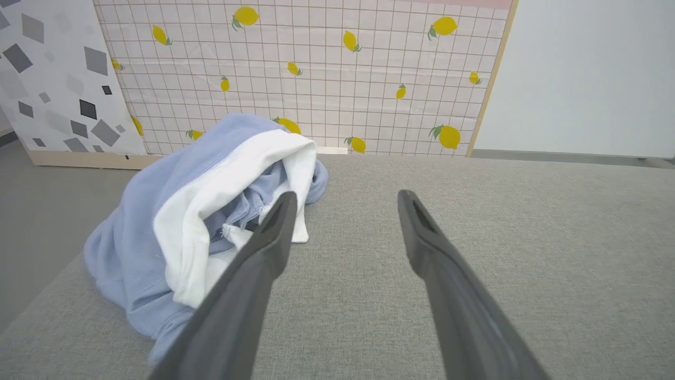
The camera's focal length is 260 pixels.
[INFO] the spot at pixel [551, 33] distance from viewpoint: 35 inches
[INFO] depth reading for the spot at pixel [508, 167]: 16 inches
[INFO] the spot at pixel [287, 351] camera range: 7 inches
[INFO] the spot at pixel [528, 108] z distance from camera: 40 inches
[INFO] the spot at pixel [276, 21] distance to camera: 29 inches
